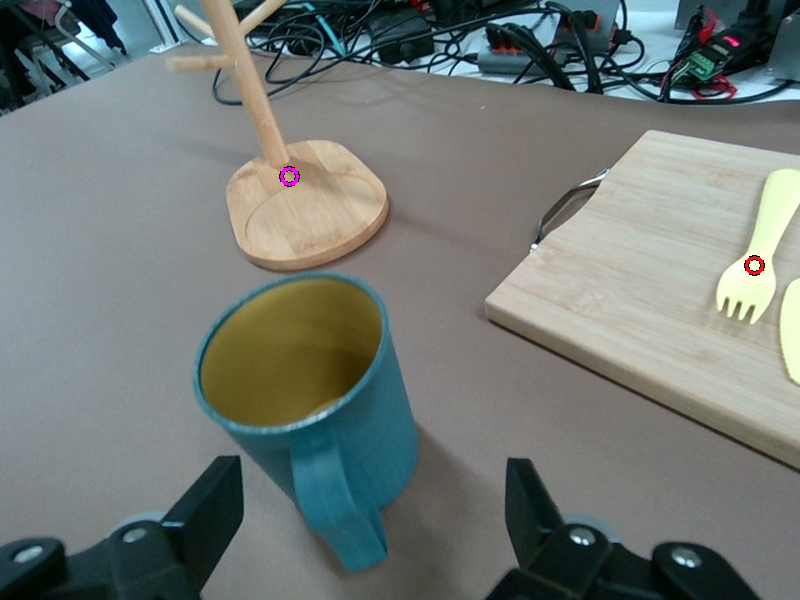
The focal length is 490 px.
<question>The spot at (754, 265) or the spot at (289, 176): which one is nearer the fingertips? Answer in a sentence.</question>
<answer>Closest is the spot at (754, 265).</answer>
